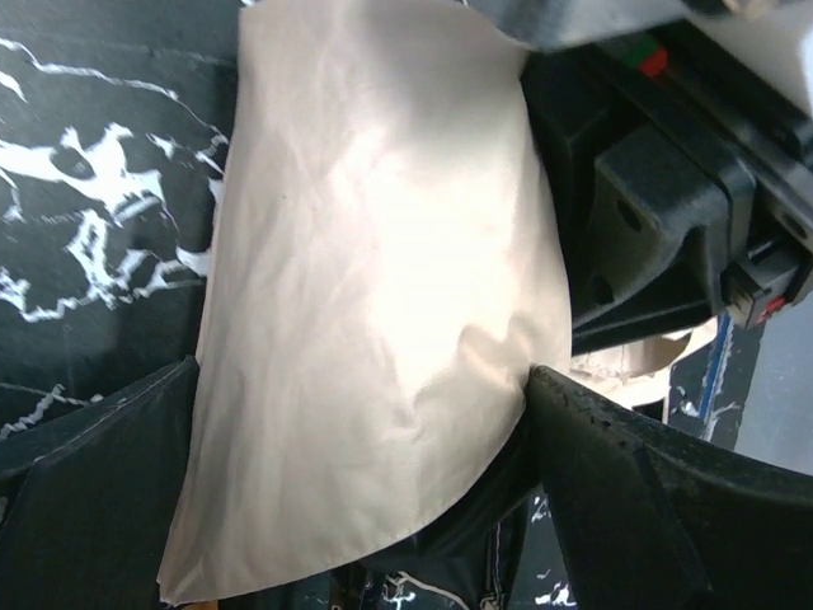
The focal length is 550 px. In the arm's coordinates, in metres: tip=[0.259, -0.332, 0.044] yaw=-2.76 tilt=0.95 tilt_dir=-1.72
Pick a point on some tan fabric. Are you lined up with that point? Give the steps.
Tan fabric: at (388, 310)
Spot straight below the gripper: (360, 375)
Error right in the image ≈ -0.016 m (measured in the arm's xy plane; from this camera angle, the point appears right of the landing spot)
Error up in the image ≈ 0.022 m
Image right, in the arm's axes = (cos(yaw), sin(yaw)) = (cos(-2.76), sin(-2.76)) = (-0.928, -0.372)
Image up, in the arm's axes = (-sin(yaw), cos(yaw)) = (0.372, -0.928)
Move = error right × image right + error up × image up = -0.016 × (-0.928, -0.372) + 0.022 × (0.372, -0.928) = (0.023, -0.014) m
Goal = tip + move = (0.259, -0.332) + (0.023, -0.014) = (0.282, -0.346) m
Length of the move = √(0.023² + (-0.014)²) = 0.027 m
Lined up (within 0.02 m)? 0.027 ≥ 0.02, so no
